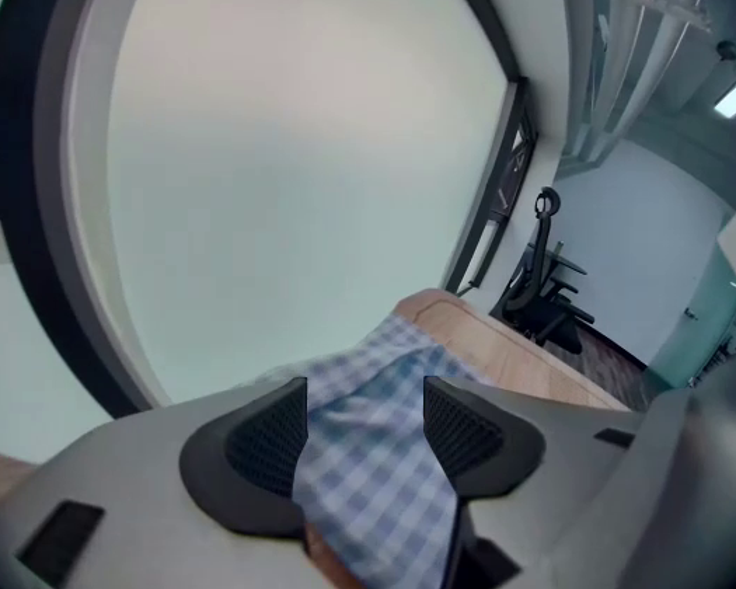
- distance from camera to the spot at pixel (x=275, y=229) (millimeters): 463
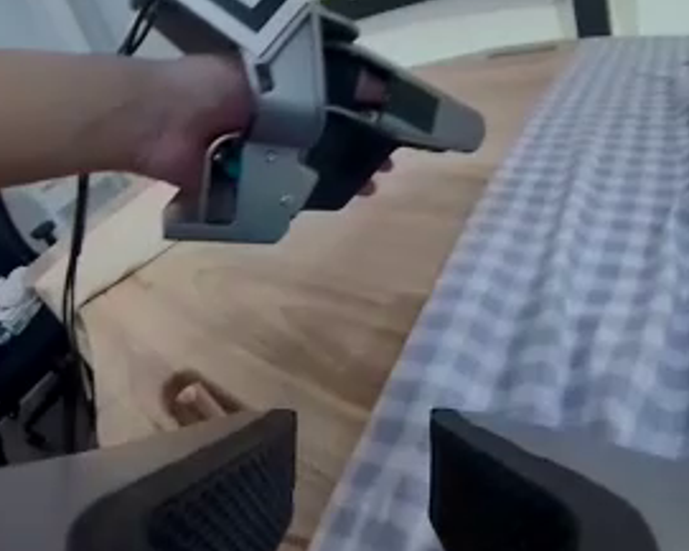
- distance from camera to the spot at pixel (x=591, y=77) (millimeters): 374
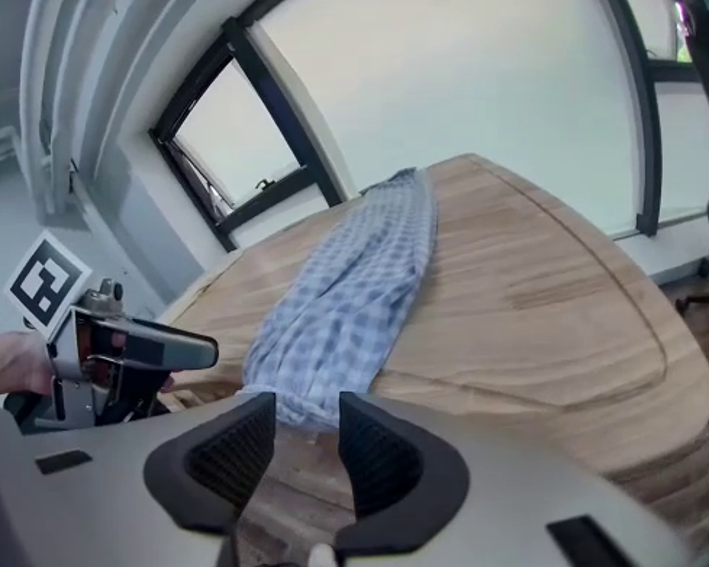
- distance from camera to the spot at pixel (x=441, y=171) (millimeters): 563
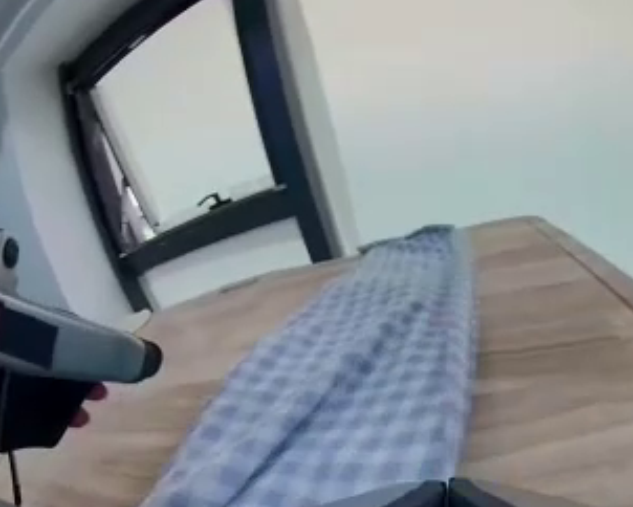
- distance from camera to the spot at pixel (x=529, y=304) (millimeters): 244
